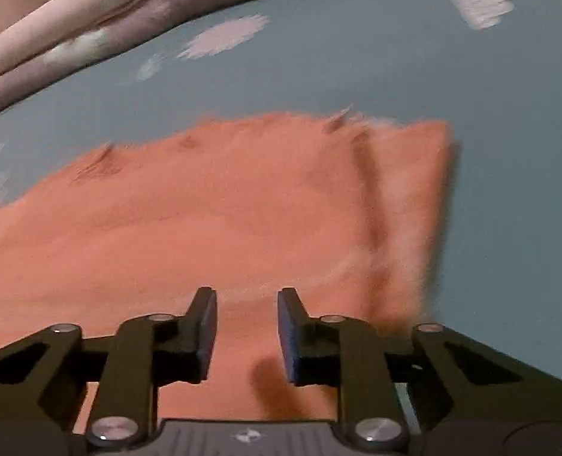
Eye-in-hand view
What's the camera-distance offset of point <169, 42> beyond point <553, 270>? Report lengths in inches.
22.5
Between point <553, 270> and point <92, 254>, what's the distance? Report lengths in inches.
11.3
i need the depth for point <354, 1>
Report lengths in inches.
21.5
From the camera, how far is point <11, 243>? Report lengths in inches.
14.1
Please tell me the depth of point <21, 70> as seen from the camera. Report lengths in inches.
37.6
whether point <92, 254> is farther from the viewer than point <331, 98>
nope
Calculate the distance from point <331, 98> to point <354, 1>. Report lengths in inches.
10.7
